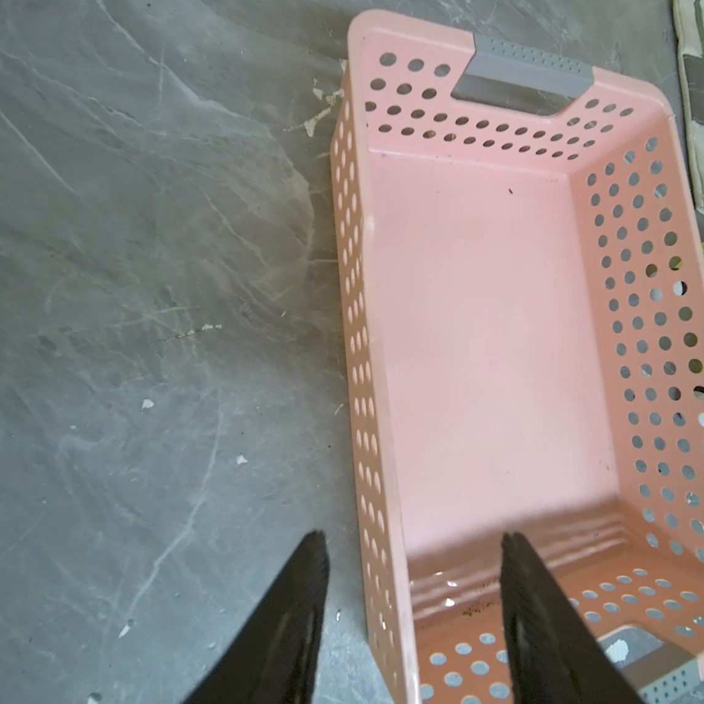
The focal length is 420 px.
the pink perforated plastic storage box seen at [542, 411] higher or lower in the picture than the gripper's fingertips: higher
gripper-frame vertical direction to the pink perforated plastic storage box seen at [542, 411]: down
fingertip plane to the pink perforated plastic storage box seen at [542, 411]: 16 centimetres
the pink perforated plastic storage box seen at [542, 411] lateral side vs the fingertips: right
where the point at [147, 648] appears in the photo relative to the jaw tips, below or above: below
